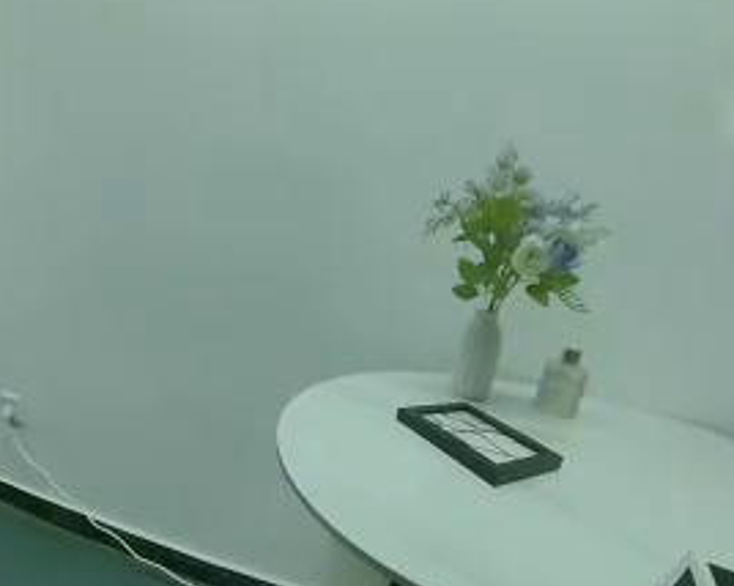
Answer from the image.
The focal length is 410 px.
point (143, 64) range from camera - 85 cm
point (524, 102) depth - 75 cm
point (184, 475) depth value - 89 cm
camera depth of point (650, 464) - 47 cm
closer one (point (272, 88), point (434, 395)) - point (434, 395)
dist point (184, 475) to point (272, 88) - 90 cm
